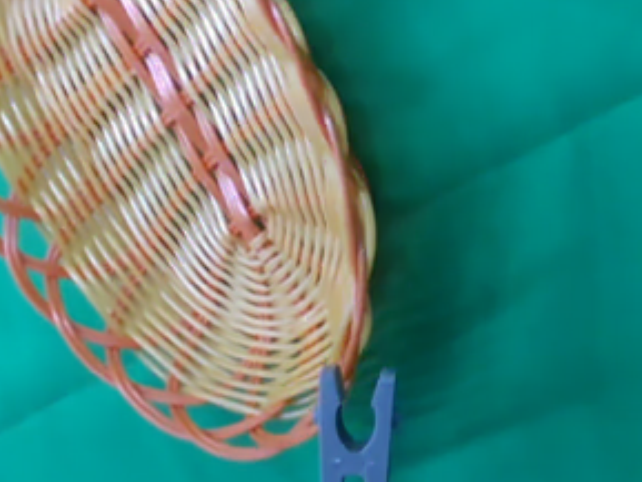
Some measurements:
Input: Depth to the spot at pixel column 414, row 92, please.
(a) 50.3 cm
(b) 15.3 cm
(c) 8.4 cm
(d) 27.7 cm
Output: (d)
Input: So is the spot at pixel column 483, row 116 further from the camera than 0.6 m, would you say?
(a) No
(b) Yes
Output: (a)
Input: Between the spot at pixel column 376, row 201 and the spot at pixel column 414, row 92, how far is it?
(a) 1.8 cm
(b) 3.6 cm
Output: (b)
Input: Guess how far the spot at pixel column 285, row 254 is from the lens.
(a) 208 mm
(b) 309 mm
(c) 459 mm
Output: (b)
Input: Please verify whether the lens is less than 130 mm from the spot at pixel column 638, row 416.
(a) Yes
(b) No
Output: (b)
